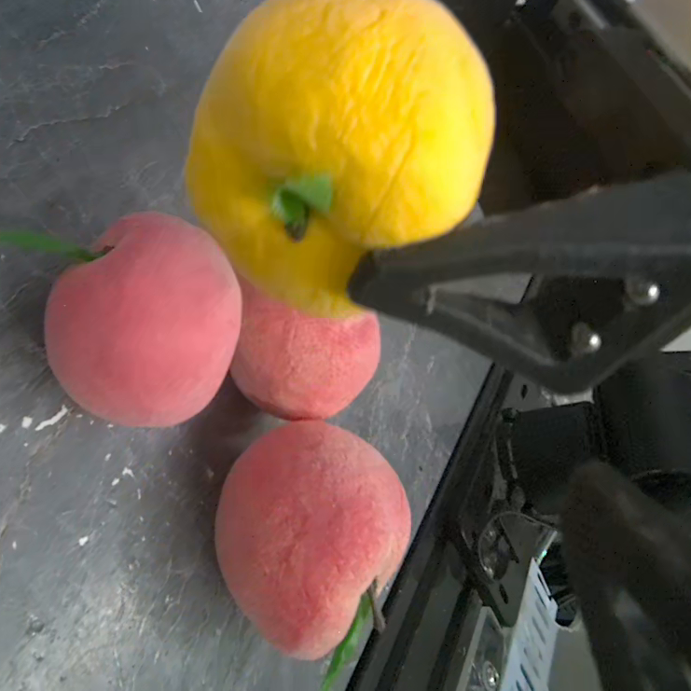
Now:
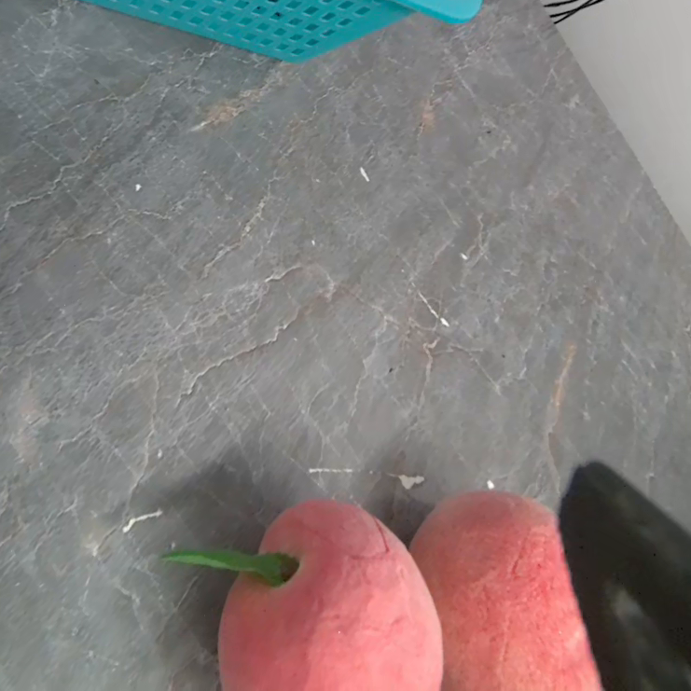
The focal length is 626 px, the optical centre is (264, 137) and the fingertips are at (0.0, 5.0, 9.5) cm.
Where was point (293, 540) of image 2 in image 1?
[117, 234]
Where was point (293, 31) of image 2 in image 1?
out of view
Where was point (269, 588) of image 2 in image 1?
[93, 260]
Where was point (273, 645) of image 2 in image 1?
[94, 289]
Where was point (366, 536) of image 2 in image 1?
[181, 222]
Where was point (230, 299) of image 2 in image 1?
[65, 74]
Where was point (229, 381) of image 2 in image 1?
[61, 139]
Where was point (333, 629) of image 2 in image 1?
[147, 266]
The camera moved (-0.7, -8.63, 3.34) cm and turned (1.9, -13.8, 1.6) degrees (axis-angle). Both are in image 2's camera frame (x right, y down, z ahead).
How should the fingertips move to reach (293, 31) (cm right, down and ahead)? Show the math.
Match in image 1: out of view, so can't triangulate
Depth by eye ≈ 32.7 cm
Right of the camera ≈ 1.5 cm
Down from the camera ≈ -5.2 cm
From the fingertips = (right, down, depth) − fingertips = (1.5, -5.2, 32.7) − (0.0, 5.0, 9.5) = (1.5, -10.2, 23.2) cm
Between the fingers? no
